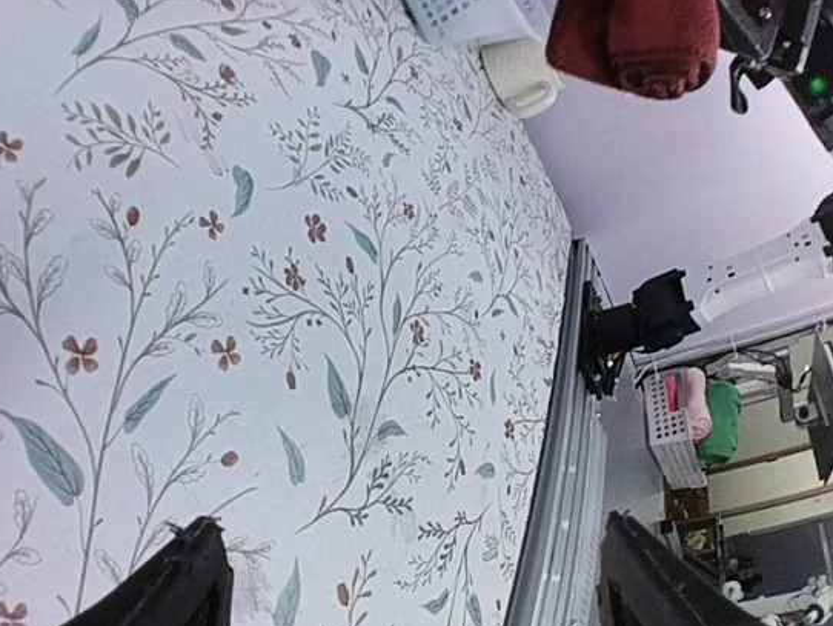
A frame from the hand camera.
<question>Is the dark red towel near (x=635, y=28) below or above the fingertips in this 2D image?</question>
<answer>above</answer>
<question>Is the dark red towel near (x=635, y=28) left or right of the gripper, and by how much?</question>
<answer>9.5cm to the right</answer>
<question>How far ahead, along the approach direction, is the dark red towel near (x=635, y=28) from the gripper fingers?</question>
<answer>16.1cm</answer>
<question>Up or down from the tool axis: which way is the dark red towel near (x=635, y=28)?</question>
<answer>up</answer>
